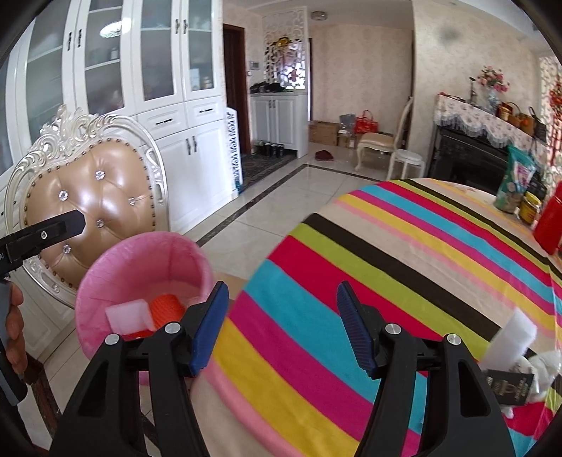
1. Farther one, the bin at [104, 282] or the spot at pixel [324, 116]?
The spot at pixel [324, 116] is further.
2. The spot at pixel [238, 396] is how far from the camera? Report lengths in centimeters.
Depth: 17.6cm.
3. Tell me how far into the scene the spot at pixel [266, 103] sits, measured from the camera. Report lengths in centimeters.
About 284.9cm.
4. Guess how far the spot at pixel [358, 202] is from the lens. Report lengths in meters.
About 0.491m from the camera.
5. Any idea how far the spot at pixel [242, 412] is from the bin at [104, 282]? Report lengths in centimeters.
It's about 31.8cm.
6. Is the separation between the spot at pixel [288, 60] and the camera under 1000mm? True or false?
false
